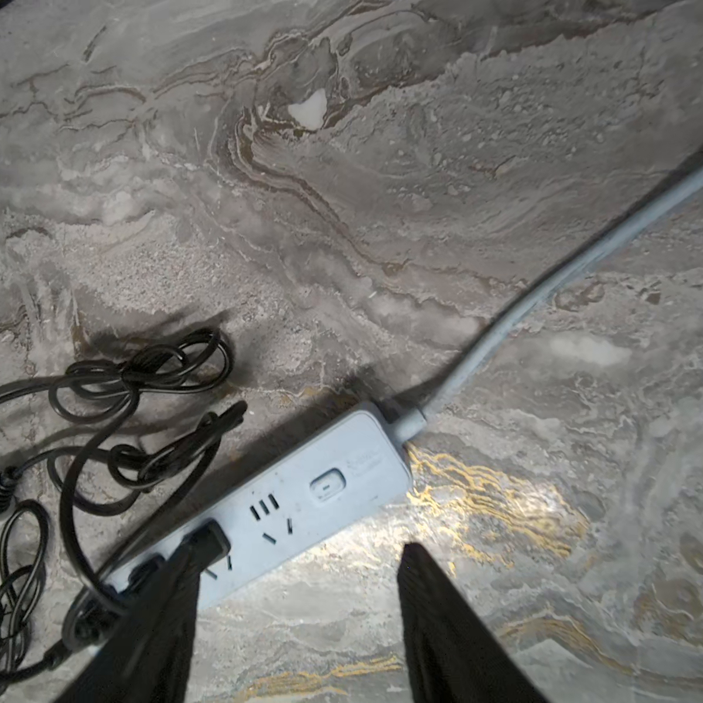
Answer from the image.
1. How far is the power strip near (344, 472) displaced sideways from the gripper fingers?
Right 2.0 cm.
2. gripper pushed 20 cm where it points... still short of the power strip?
No.
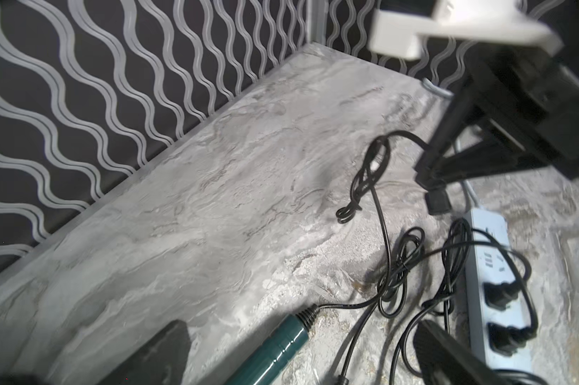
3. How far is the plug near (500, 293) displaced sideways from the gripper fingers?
Right 21.1 cm.
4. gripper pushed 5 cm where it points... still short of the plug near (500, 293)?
Yes.
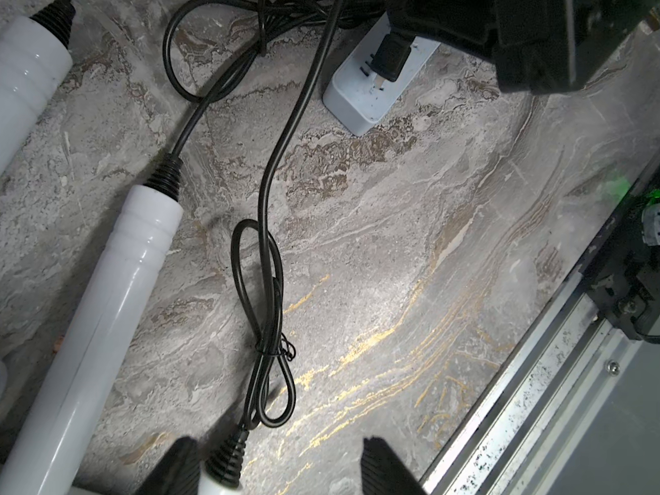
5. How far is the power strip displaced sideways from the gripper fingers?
Right 5.4 cm.
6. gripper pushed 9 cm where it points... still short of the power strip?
Yes.
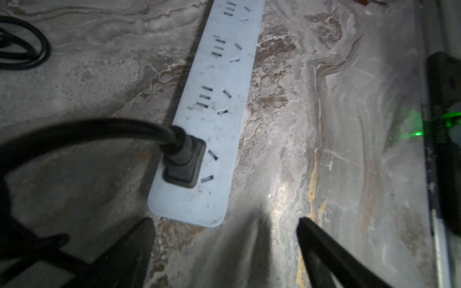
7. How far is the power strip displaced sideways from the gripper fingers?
Left 1.2 cm.
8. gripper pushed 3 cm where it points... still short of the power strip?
Yes.
